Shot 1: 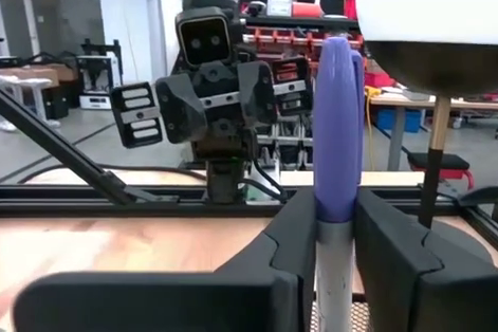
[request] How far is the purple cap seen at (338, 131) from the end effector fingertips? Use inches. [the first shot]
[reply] 1.1 inches
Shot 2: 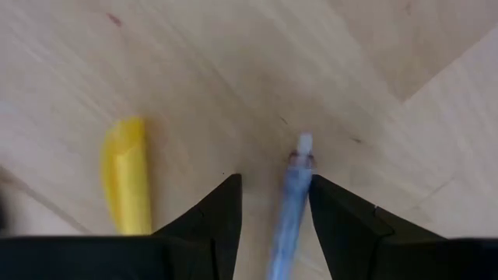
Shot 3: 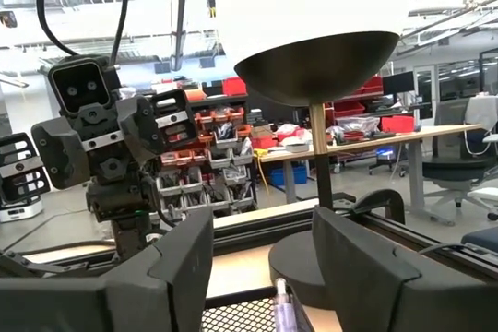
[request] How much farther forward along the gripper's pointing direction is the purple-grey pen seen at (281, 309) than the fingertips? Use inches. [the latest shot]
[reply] 0.7 inches
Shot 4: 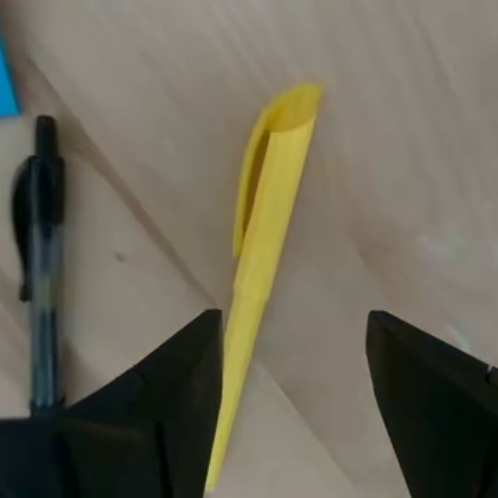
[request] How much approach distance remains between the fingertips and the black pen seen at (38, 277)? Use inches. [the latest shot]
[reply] 1.1 inches
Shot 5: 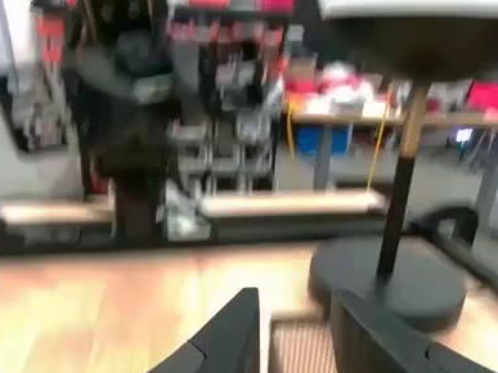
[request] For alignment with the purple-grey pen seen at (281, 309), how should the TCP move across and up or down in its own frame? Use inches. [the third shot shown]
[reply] Right: 0.5 inches, down: 2.5 inches
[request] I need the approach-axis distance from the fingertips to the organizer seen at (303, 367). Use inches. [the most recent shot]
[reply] 3.4 inches
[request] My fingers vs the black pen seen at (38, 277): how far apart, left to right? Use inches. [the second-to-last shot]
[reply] Left: 3.0 inches
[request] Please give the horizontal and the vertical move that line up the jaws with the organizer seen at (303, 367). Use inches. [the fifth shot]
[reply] Right: 0.7 inches, down: 3.5 inches
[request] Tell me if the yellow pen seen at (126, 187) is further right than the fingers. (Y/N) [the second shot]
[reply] N
